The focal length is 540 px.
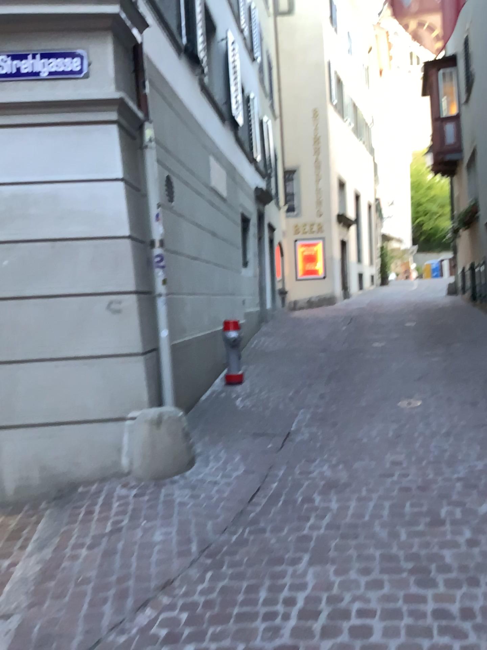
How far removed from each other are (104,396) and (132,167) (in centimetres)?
172

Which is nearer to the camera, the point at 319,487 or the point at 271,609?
the point at 271,609

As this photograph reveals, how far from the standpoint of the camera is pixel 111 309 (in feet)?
13.1

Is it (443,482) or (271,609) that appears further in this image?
(443,482)

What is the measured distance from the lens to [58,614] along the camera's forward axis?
2512mm

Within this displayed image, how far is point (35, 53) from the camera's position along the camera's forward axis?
12.7ft

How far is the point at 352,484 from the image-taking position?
11.5 ft

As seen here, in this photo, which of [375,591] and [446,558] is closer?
[375,591]

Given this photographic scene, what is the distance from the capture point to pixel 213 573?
2664mm

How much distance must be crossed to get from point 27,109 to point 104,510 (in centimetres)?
280

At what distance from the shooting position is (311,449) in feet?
14.0

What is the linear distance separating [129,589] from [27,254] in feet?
7.93

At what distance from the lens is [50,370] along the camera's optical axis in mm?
3955

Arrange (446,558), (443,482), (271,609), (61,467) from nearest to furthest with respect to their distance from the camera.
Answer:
(271,609)
(446,558)
(443,482)
(61,467)

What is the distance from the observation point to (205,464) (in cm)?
410

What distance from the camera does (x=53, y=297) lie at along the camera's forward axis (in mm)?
3947

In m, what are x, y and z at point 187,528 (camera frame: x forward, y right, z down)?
(3.16, -0.32, 1.22)

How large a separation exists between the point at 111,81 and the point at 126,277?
57.6 inches

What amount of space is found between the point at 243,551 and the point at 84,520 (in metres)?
1.14

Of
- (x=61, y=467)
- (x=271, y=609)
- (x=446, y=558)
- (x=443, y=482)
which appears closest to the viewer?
(x=271, y=609)

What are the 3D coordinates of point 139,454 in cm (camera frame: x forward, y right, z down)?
(378, -72, 95)

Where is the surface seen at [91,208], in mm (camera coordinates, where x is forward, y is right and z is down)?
(3967, -1102, -799)

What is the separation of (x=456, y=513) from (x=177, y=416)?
195 centimetres
